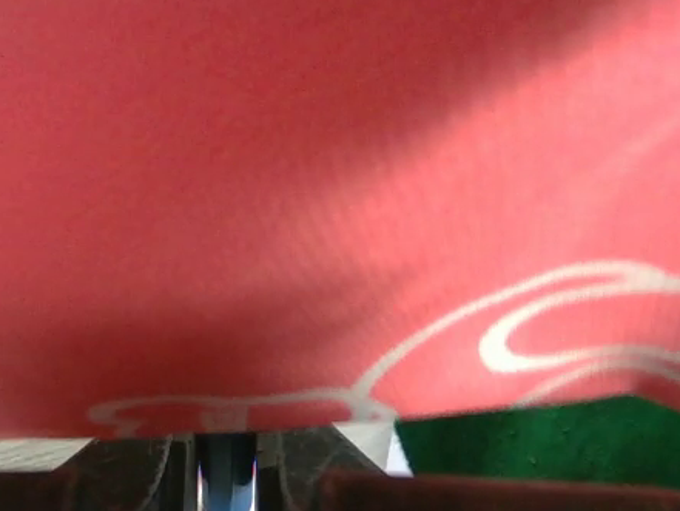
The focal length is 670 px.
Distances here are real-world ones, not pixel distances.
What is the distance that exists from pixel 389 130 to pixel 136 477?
0.049 metres

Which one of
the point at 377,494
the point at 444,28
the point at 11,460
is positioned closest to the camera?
the point at 377,494

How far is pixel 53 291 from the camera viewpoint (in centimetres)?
8.3

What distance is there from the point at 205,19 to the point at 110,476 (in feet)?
0.172

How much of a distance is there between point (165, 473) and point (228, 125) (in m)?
0.042

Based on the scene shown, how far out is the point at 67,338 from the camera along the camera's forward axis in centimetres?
8.6

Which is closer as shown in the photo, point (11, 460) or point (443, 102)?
point (443, 102)

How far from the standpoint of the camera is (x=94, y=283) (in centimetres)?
8.2

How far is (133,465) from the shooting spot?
7.8cm

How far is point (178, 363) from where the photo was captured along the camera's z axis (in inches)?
3.42

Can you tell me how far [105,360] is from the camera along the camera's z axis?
0.087 meters

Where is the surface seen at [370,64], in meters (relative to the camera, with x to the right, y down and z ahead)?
(0.003, -0.020, 0.074)

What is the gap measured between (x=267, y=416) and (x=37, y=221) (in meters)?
0.040

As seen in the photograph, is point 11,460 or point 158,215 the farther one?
point 11,460

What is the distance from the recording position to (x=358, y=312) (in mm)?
86

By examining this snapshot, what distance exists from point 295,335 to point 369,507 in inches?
2.04

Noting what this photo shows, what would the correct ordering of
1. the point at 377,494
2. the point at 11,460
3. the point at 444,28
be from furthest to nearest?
1. the point at 11,460
2. the point at 444,28
3. the point at 377,494

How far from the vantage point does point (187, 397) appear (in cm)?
8.9

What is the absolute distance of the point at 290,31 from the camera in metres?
0.073

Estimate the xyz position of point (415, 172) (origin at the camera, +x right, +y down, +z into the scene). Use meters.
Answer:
(0.008, -0.009, 0.079)

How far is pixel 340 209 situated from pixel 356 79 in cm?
1.5

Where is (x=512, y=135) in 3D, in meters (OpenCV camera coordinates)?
(0.019, -0.013, 0.078)

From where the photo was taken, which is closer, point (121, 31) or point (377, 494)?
point (377, 494)
